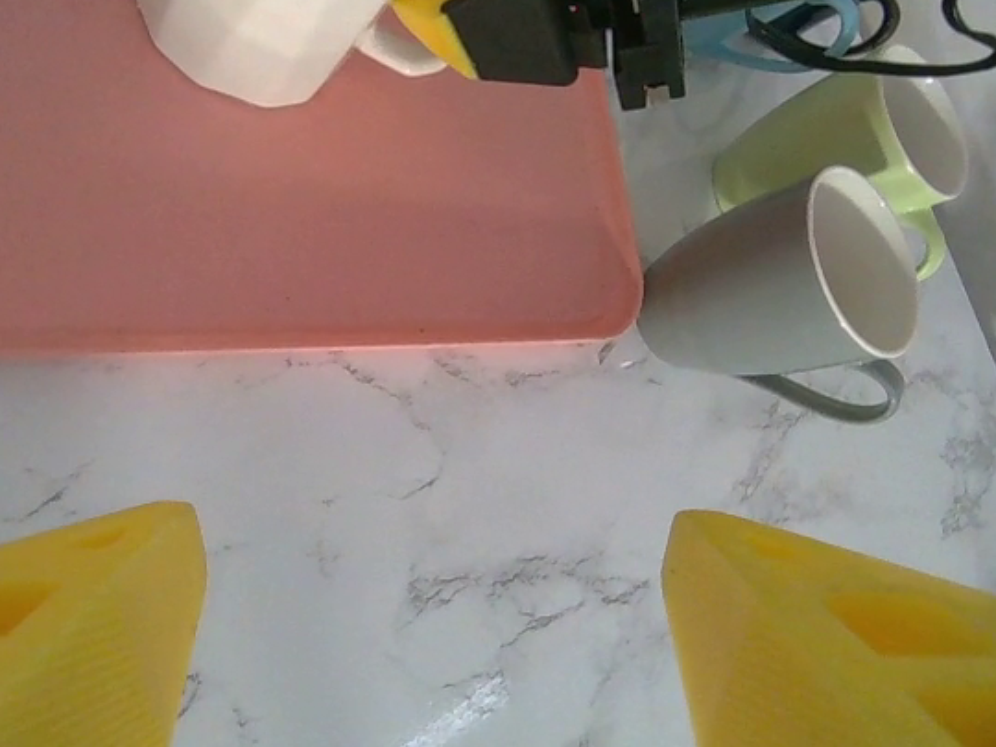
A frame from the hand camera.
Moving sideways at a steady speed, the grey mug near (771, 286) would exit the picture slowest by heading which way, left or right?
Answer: left
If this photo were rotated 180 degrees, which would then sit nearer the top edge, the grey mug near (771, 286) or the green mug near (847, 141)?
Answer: the grey mug
